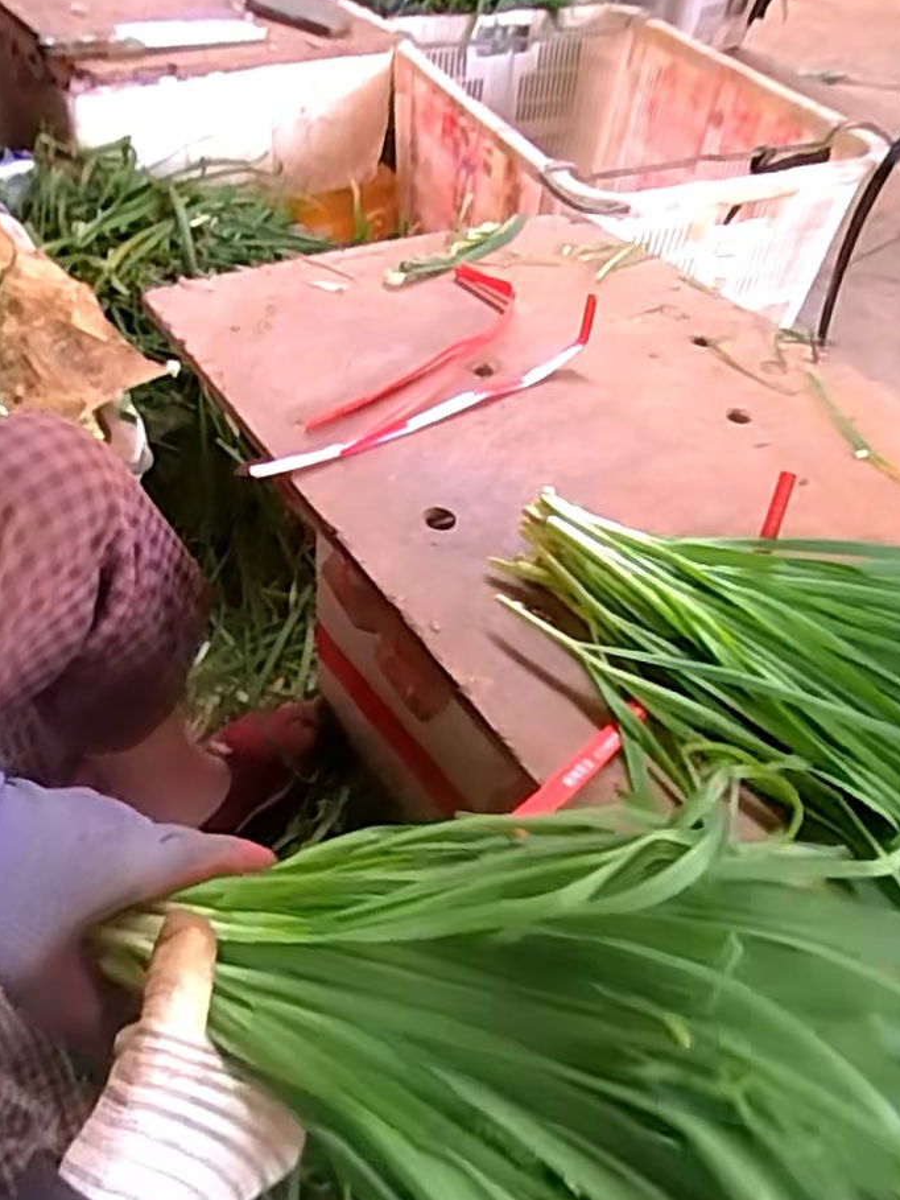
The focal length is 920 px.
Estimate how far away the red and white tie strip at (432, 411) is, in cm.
71.1
